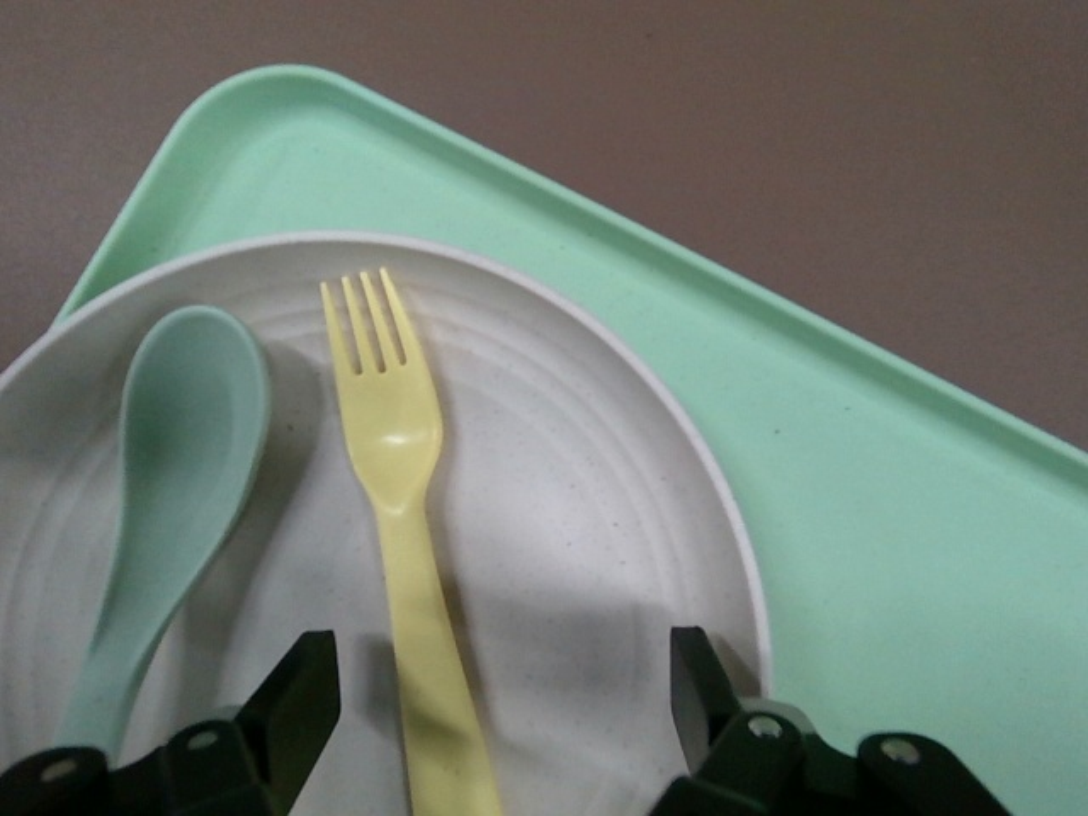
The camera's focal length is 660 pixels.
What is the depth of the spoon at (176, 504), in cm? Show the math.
Real size ≈ 8.4 cm
Edge pixels: (145, 672), (214, 307)
Size in the image = √((214 − 145)² + (672 − 307)²) = 371 px
Distance from the camera = focal length × real size ÷ size in the image = 660 × 8.4 ÷ 371 = 14.9 cm
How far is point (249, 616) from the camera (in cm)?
16.4
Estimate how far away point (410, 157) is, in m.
0.18
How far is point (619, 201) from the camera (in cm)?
18.5
